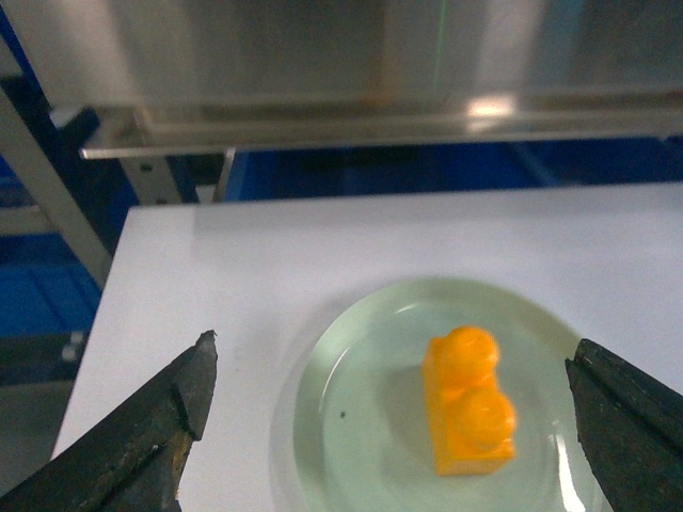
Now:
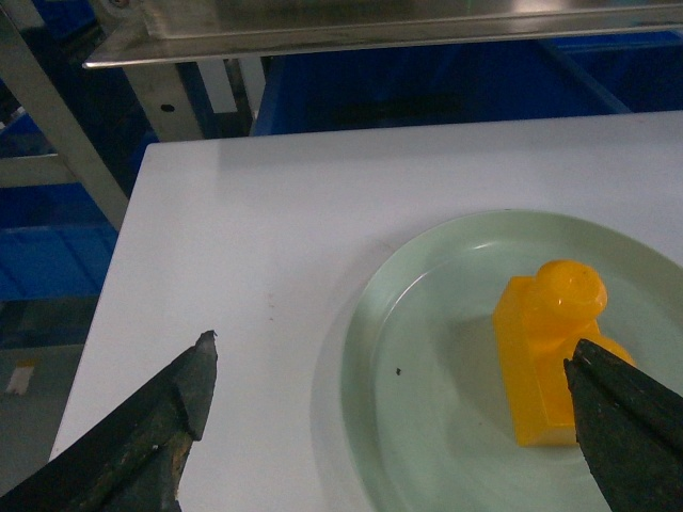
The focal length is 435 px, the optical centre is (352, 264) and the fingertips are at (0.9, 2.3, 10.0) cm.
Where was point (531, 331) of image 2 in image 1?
[445, 381]
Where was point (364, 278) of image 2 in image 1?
[317, 334]
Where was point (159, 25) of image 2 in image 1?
[146, 116]
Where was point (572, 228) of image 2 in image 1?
[488, 293]
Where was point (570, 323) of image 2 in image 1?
[472, 375]
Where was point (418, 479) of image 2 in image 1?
[356, 505]
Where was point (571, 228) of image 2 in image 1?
[487, 293]
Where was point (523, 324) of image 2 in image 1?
[439, 376]
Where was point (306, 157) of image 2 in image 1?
[273, 222]
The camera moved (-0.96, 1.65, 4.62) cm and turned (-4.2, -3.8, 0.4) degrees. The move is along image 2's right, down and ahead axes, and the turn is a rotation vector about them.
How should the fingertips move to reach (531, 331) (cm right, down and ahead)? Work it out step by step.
Match in image 1: (445, 381)
Lens distortion: small
Without the rotation = (445, 381) rotated by (4.2, 3.8, -0.4) degrees = (475, 348)
Shift in x = 475 - 531 = -56 px
Pixels from centre = 475 - 352 = 123 px
Depth = (focal length * move right - pixels from centre * move ahead) / shift = (435 * (-0.96) - 123 * 4.62) / (-56) = (-417.6 - 568.26) / (-56) = -985.86 / (-56) = 17.6 cm
Right of the camera = (x - centre x) * depth / focal length = (531 - 352) * 17.6 / 435 = 7.2 cm
Down from the camera = (y - centre y) * depth / focal length = (331 - 264) * 17.6 / 435 = 2.7 cm
From the fingertips = (right, down, depth) - fingertips = (7.2, 2.7, 17.6) - (0.9, 2.3, 10.0) = (6.3, 0.4, 7.6) cm
Between the fingers? no
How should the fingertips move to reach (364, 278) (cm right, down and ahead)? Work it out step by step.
Match in image 1: (317, 334)
Lens distortion: small
Without the rotation = (317, 334) rotated by (4.2, 3.8, -0.4) degrees = (346, 302)
Shift in y = 302 - 278 = 24 px
Pixels from centre = 302 - 264 = 38 px
Depth = (focal length * move down - pixels from centre * move ahead) / shift = (435 * 1.65 - 38 * 4.62) / 24 = (717.75 - 175.56) / 24 = 542.19 / 24 = 22.6 cm
Right of the camera = (x - centre x) * depth / focal length = (364 - 352) * 22.6 / 435 = 0.6 cm
Down from the camera = (y - centre y) * depth / focal length = (278 - 264) * 22.6 / 435 = 0.7 cm
From the fingertips = (right, down, depth) - fingertips = (0.6, 0.7, 22.6) - (0.9, 2.3, 10.0) = (-0.3, -1.6, 12.6) cm
Between the fingers? no
